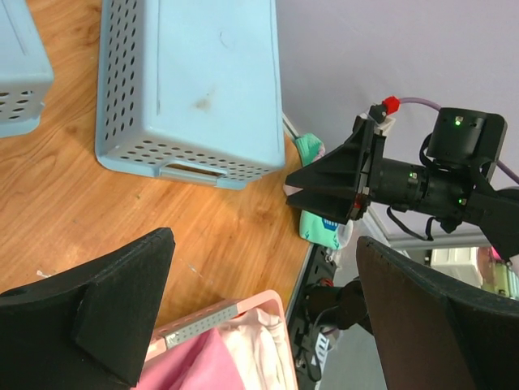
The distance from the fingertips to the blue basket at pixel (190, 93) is 20.5 cm.
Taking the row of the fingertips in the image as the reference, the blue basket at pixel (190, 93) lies above it.
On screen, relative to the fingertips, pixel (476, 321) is lower.
